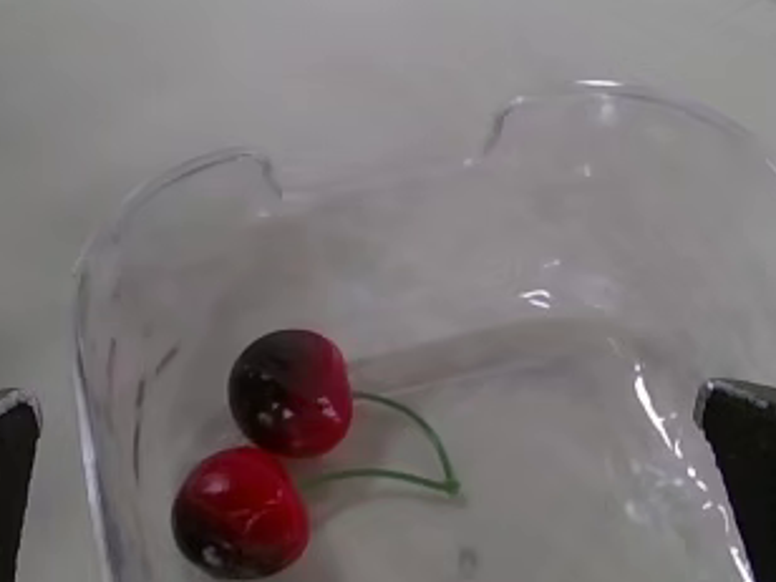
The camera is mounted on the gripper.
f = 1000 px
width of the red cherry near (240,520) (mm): 29
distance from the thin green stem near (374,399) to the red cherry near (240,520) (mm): 52
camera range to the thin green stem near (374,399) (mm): 253
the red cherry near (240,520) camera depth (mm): 222
